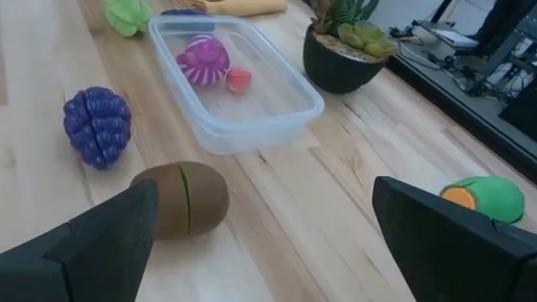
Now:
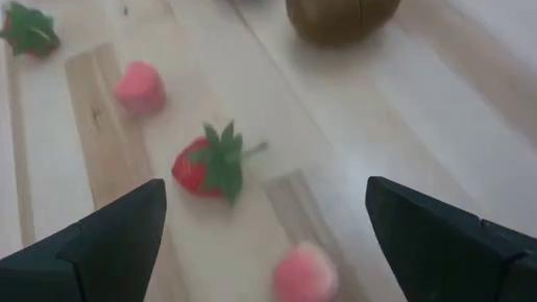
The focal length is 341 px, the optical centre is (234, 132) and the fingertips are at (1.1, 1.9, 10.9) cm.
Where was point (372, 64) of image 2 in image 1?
[197, 262]
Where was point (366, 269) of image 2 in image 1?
out of view
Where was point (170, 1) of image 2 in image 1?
[16, 156]
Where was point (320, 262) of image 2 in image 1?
out of view
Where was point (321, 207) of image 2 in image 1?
out of view
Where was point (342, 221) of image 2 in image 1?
out of view
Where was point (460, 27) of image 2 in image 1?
[275, 236]
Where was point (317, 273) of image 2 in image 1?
out of view
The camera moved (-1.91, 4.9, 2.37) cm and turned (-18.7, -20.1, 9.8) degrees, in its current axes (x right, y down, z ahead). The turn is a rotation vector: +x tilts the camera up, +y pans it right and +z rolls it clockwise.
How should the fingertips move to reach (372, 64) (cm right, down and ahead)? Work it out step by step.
Match in image 1: (197, 262)
Lens distortion: small
Without the rotation = (197, 262) rotated by (18.7, 20.1, -9.8) degrees = (330, 140)
Parallax in y = 140 - 64 = 76 px
Pixels from centre = 140 - 132 = 8 px
Depth = (focal length * move down - pixels from centre * move ahead) / parallax = (341 * 4.9 - 8 * 2.37) / 76 = (1670.9 - 18.96) / 76 = 1651.94 / 76 = 21.7 cm
Right of the camera = (x - centre x) * depth / focal length = (372 - 234) * 21.7 / 341 = 8.8 cm
Down from the camera = (y - centre y) * depth / focal length = (64 - 132) * 21.7 / 341 = -4.3 cm
From the fingertips = (right, down, depth) - fingertips = (8.8, -4.3, 21.7) - (1.1, 1.9, 10.9) = (7.7, -6.2, 10.8) cm
Would closing now pinch that exact spot? no
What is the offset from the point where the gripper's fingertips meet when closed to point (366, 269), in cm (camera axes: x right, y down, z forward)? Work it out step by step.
Match in image 1: out of view, so can't triangulate
Depth: about 15.7 cm
Right of the camera = (x - centre x) * depth / focal length = (366 - 234) * 15.7 / 341 = 6.1 cm
Down from the camera = (y - centre y) * depth / focal length = (269 - 132) * 15.7 / 341 = 6.3 cm
From the fingertips = (right, down, depth) - fingertips = (6.1, 6.3, 15.7) - (1.1, 1.9, 10.9) = (5.0, 4.4, 4.8) cm
Would closing now pinch that exact spot? no
